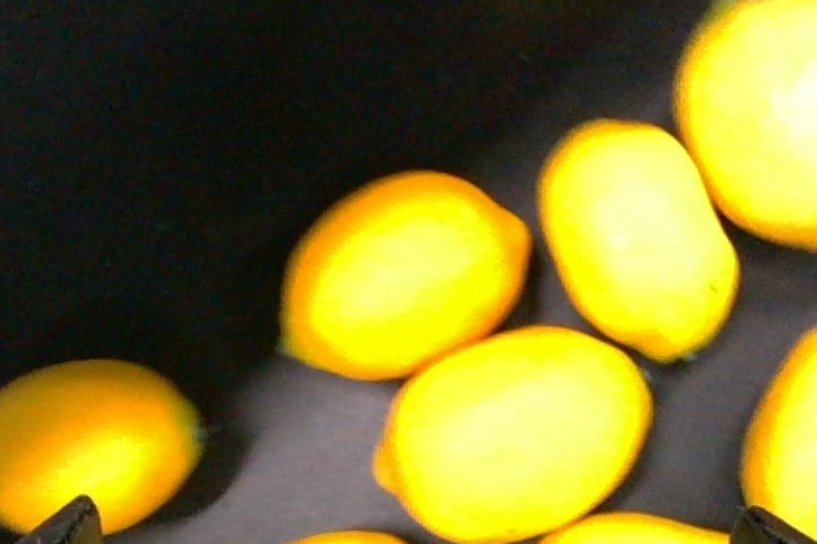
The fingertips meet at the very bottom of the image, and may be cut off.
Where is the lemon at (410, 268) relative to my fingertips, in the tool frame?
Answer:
Right by 0.9 centimetres / down by 2.3 centimetres / forward by 13.9 centimetres
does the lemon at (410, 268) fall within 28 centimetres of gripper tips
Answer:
Yes
